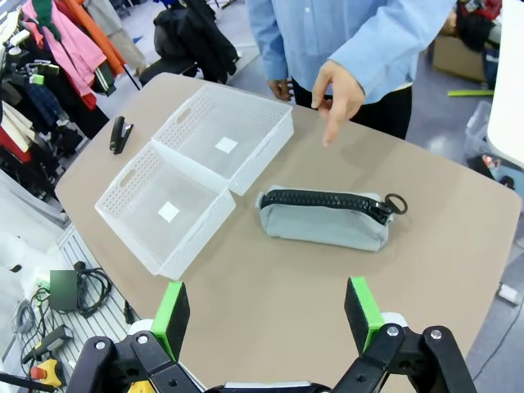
how long the grey pouch at [293, 223] is? A rough figure will do.
Answer:
roughly 218 millimetres
Of the grey pouch at [293, 223] and the black zipper at [379, 210], which is a longer way from the camera?
Answer:
the grey pouch
